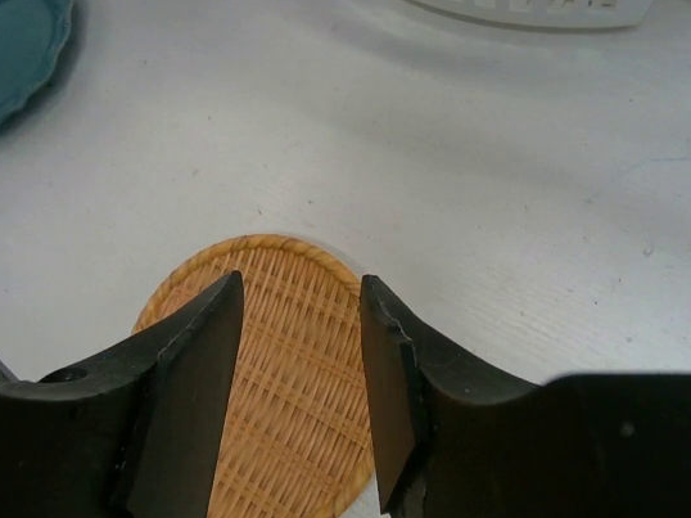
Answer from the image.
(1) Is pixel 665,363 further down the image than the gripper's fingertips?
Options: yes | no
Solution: yes
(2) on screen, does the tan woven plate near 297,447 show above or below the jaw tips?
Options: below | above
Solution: below
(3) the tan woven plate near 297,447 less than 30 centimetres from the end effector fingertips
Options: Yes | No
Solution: Yes
